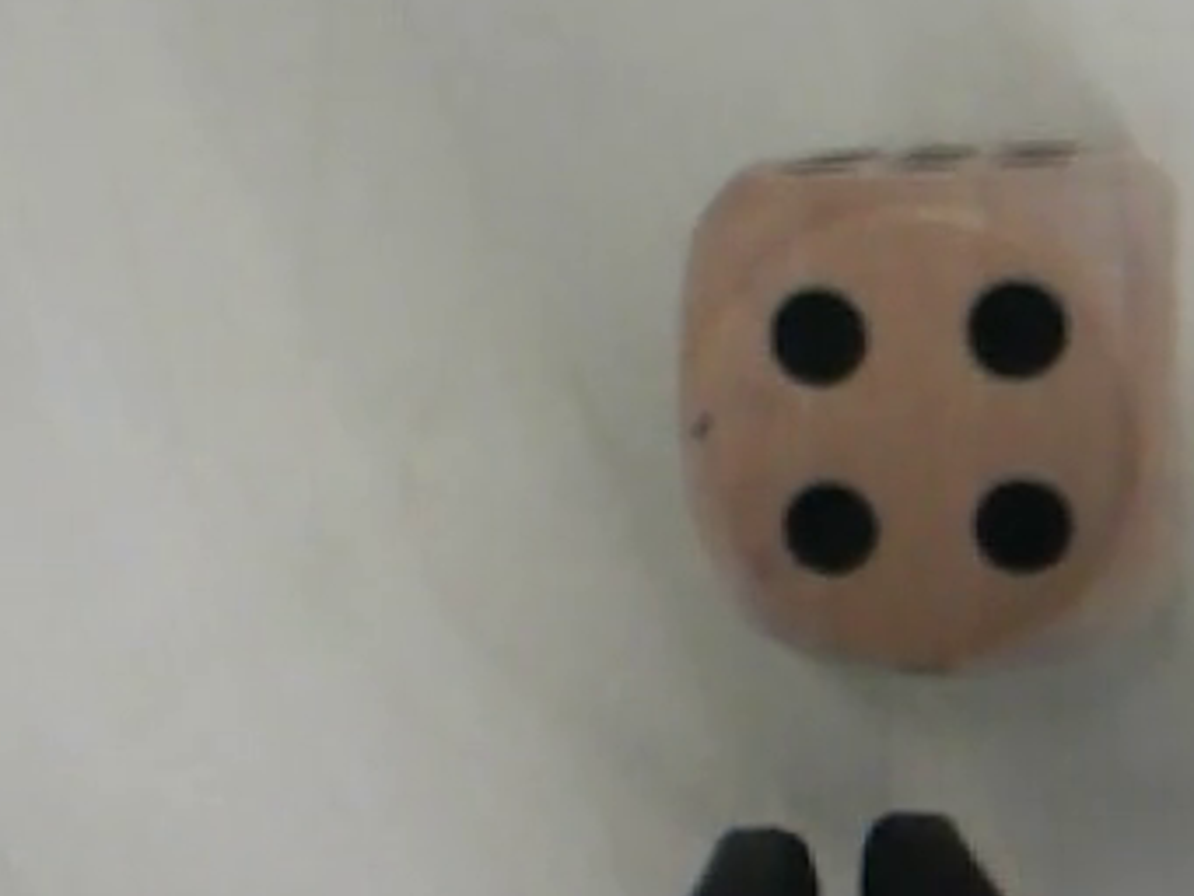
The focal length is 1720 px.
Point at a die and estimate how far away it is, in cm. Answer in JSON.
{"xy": [926, 407], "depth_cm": 10.7}
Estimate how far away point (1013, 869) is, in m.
0.135
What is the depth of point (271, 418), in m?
0.136
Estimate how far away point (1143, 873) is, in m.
0.132
